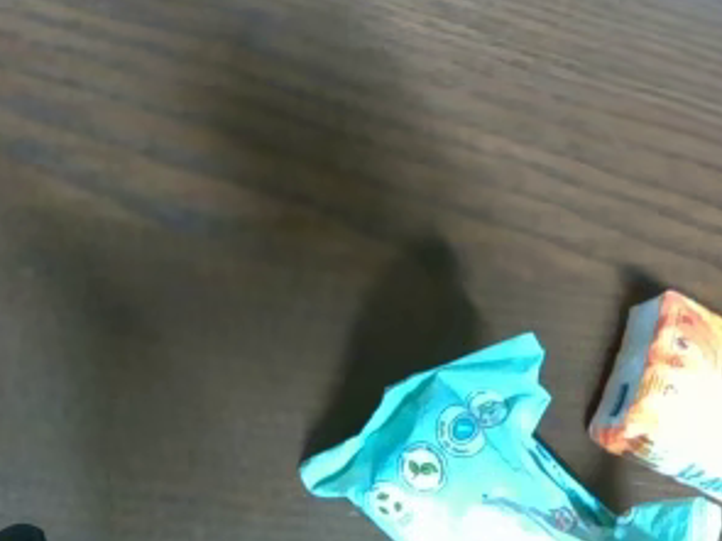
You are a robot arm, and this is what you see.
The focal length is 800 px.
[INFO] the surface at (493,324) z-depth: 26.9 centimetres.
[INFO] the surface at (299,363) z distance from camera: 25.0 centimetres.
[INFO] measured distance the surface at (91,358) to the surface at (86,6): 11.7 centimetres.
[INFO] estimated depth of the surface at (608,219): 29.3 centimetres.
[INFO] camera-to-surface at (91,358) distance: 23.7 centimetres.
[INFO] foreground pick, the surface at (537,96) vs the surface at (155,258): The surface at (155,258).
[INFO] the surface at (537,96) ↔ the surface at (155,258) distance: 15.3 centimetres.
